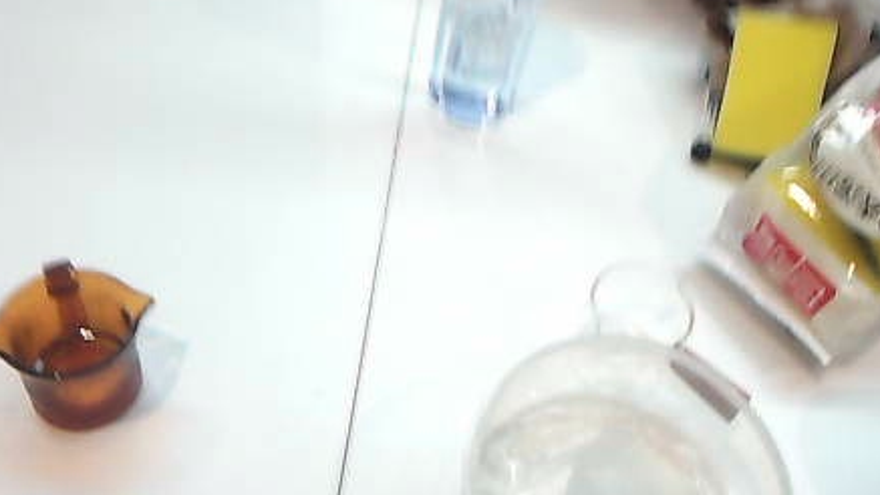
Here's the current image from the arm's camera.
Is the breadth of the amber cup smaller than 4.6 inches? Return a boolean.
true

